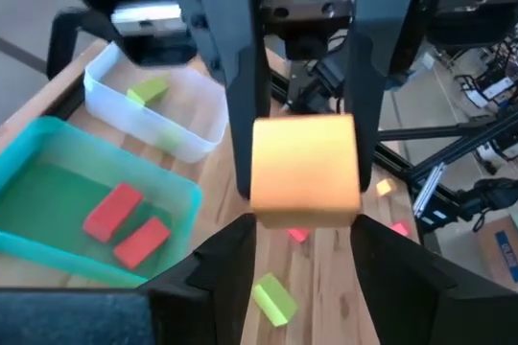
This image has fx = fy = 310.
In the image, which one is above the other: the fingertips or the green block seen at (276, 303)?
The fingertips.
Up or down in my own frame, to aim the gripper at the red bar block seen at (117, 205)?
down
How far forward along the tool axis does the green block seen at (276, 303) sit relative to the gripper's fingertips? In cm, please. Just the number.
21.9
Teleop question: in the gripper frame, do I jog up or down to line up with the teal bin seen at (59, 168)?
down
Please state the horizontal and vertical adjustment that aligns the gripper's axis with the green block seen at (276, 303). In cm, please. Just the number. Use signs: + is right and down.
(-1.5, 23.3)
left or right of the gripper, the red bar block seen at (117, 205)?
left
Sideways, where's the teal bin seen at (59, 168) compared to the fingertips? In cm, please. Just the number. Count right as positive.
-26.5
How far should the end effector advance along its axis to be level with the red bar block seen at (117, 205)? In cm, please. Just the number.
21.3
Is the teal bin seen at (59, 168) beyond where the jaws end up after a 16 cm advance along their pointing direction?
Yes.
